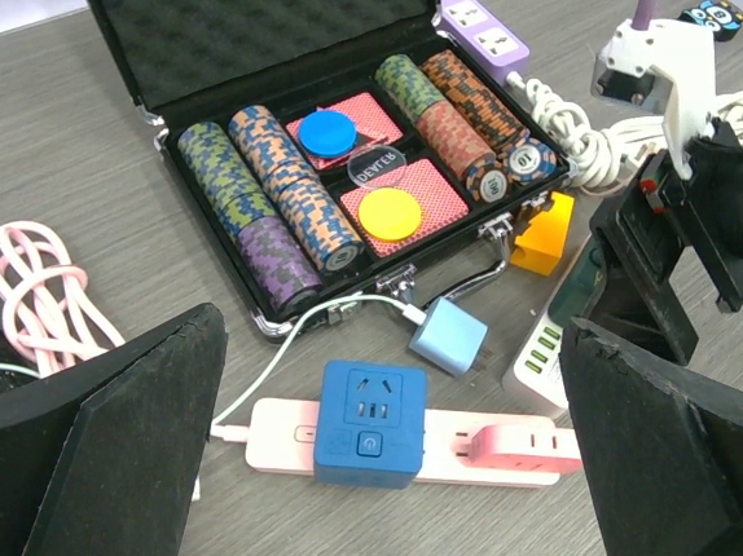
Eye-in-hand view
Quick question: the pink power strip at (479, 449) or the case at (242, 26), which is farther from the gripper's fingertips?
case

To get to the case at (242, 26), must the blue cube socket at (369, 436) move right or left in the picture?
left

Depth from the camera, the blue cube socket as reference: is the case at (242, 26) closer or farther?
farther

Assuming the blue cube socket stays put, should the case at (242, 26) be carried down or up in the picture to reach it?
down

